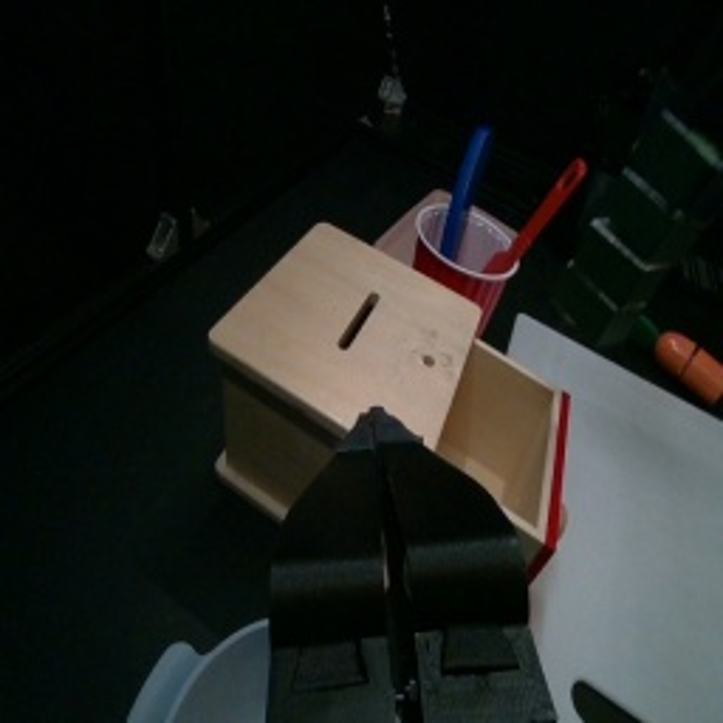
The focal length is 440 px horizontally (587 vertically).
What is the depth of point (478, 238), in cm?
38.5
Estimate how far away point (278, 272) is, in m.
0.280
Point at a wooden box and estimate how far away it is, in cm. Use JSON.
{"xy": [337, 329], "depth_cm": 25.7}
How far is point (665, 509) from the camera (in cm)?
35.1
